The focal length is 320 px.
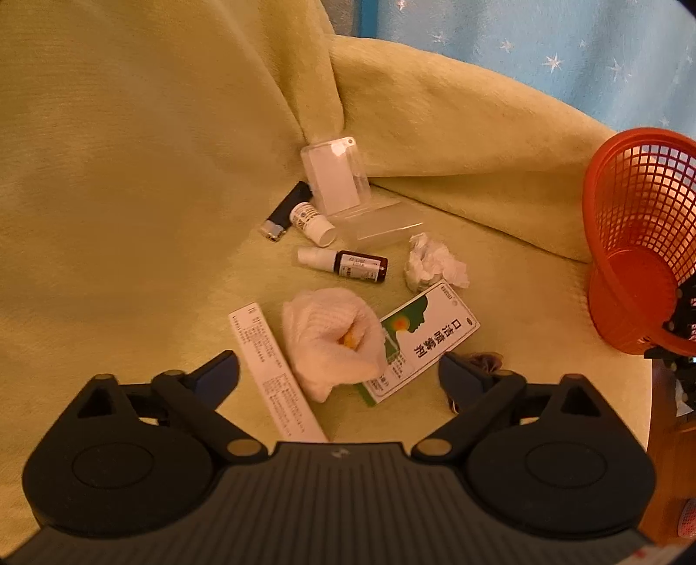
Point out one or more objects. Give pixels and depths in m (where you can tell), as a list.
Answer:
- crumpled tissue (431, 267): 0.289 m
- white cloth (331, 343): 0.207 m
- green box (429, 339): 0.255 m
- yellow-green blanket (131, 183)
- long white box (274, 370): 0.220 m

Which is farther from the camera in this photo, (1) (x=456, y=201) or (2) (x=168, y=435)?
(1) (x=456, y=201)

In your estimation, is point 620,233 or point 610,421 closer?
point 610,421

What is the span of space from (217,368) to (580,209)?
1.126ft

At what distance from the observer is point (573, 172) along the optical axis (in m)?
0.25

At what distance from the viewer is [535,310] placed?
31.7cm

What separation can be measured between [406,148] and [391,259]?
122 millimetres

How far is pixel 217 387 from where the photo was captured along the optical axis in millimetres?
115

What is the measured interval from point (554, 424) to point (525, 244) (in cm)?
33.7

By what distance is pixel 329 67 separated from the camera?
0.885 ft

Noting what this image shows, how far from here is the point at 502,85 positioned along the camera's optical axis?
0.798 ft

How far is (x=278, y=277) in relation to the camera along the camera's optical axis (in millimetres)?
316

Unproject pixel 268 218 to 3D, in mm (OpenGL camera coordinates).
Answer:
(-89, 77, -336)

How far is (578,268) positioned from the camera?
1.105ft

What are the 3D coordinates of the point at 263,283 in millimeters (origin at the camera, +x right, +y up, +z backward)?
(-86, 8, -312)

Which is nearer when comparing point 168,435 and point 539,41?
point 168,435

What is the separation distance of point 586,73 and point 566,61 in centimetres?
2.8

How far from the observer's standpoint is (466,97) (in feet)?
0.86
